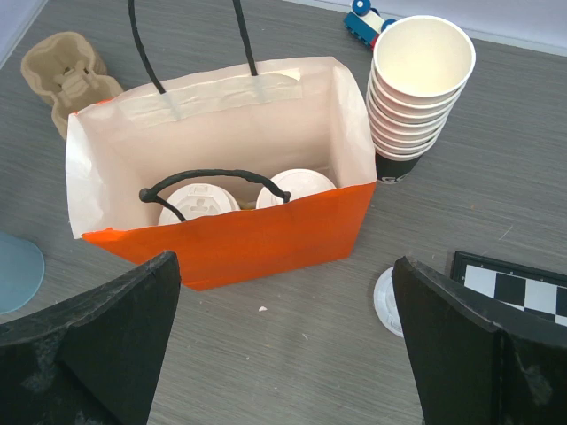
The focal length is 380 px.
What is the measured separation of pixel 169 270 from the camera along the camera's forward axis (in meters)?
0.139

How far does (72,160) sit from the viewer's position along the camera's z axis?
0.294 m

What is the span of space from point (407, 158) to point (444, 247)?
144mm

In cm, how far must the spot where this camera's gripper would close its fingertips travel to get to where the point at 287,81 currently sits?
21.3

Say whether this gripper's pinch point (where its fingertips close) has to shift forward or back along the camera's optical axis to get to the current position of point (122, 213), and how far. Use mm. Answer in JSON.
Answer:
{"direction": "forward", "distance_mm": 171}

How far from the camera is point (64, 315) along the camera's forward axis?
3.41 inches

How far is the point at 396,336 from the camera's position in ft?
1.545

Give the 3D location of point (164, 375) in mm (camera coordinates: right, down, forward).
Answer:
(-150, 206, 483)

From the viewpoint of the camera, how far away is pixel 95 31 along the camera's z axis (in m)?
0.699

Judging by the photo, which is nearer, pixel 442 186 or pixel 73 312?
pixel 73 312

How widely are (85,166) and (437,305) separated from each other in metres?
0.283

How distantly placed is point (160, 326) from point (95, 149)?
228 millimetres

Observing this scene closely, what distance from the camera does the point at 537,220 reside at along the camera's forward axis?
50.3 cm

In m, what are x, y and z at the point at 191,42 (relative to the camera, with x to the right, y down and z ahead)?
(-0.158, -0.293, 0.667)

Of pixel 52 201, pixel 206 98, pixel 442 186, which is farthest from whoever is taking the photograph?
pixel 52 201

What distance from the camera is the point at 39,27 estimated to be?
0.717 meters

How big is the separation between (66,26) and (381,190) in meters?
0.645

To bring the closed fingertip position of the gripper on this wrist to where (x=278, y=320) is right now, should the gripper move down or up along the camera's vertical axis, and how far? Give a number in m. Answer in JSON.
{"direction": "down", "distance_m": 0.119}

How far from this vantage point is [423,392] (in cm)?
11.5

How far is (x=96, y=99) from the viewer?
1.883 feet

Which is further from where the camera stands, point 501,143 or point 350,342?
point 501,143

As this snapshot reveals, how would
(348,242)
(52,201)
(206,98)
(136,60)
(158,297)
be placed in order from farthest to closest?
(136,60), (52,201), (348,242), (206,98), (158,297)

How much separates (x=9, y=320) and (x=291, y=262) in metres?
0.402

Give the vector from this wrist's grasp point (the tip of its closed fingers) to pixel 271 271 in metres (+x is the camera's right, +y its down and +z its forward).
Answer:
(-0.015, 0.055, 0.336)

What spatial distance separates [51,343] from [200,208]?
33.8 cm

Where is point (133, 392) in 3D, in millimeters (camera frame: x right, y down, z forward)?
(-42, 51, 107)

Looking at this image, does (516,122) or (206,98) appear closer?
(206,98)
